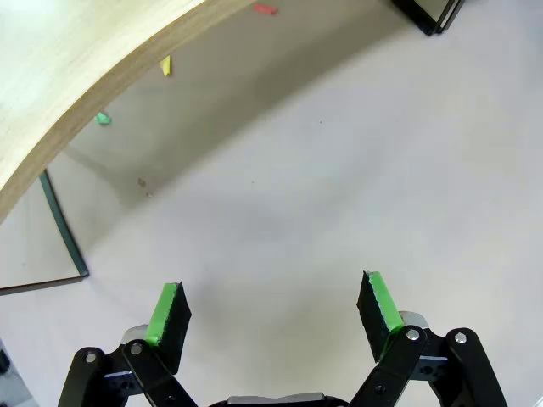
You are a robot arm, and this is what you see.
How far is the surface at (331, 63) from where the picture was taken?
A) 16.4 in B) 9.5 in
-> B) 9.5 in
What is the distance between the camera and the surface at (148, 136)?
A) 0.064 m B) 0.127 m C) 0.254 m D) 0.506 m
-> C) 0.254 m
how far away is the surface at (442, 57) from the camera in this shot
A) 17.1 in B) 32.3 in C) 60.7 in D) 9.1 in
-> D) 9.1 in
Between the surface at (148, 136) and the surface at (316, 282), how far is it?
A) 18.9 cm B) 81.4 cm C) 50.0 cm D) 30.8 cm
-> A) 18.9 cm
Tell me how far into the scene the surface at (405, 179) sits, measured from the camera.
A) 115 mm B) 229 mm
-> B) 229 mm
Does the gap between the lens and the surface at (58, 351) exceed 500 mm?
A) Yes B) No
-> B) No
